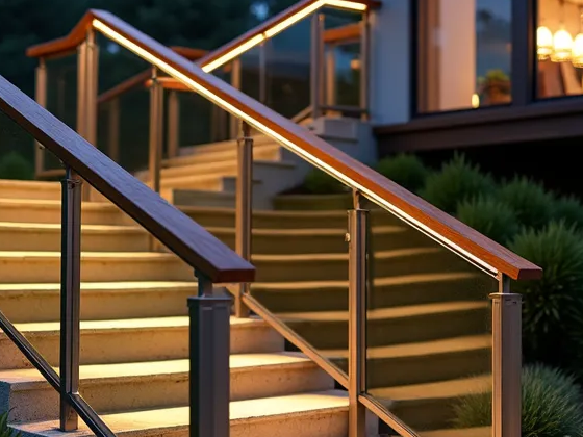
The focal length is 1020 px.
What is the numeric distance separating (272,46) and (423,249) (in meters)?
5.64

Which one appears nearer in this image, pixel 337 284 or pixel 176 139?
pixel 337 284

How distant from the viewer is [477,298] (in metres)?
4.54

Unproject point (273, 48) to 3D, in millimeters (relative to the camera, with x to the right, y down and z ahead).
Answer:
(-180, -1646, 10056)

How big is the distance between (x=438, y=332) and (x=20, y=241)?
2.19 m

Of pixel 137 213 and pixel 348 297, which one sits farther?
pixel 348 297

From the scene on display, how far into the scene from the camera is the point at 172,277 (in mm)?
6032

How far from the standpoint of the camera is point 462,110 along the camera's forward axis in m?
10.7

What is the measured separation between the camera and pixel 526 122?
10.2m

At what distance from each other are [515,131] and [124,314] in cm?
593

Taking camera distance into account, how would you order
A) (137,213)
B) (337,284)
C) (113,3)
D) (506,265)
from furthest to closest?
(113,3)
(337,284)
(506,265)
(137,213)

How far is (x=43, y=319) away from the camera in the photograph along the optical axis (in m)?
4.49

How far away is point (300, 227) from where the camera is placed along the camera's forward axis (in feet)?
17.7

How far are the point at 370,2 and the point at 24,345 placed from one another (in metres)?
7.79

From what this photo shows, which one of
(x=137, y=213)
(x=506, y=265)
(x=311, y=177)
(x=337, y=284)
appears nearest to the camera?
(x=137, y=213)

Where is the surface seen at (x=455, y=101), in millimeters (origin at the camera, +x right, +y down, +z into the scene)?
(1738, -1239, 11096)

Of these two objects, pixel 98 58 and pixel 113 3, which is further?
pixel 113 3

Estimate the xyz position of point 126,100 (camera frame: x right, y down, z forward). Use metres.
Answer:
(-1.40, -1.00, 8.69)

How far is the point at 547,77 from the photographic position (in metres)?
10.5

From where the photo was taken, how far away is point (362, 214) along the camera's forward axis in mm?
4979

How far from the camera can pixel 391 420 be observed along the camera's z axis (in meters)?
4.90

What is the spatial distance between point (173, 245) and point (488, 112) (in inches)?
292

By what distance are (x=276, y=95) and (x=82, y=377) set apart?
6.29m
